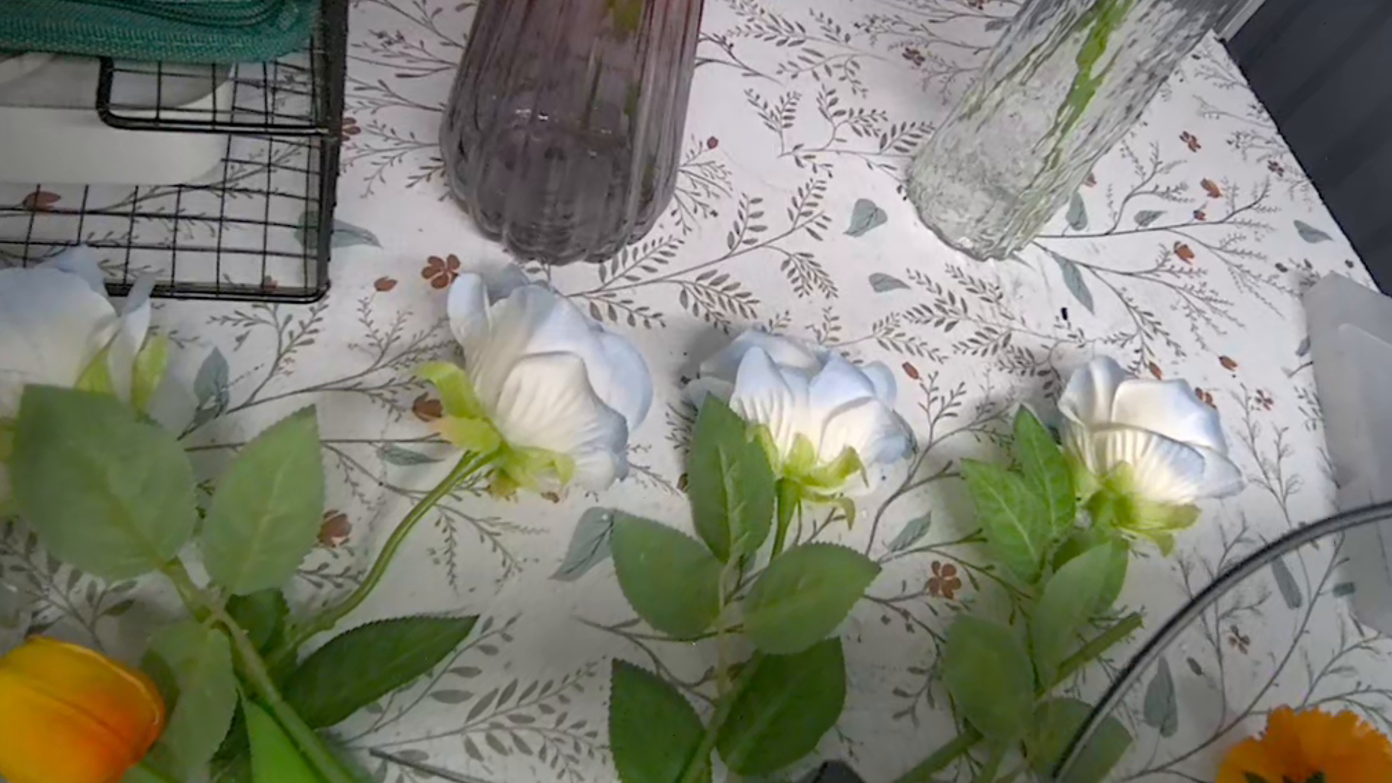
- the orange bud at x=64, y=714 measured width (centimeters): 4.2
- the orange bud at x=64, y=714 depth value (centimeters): 23.9
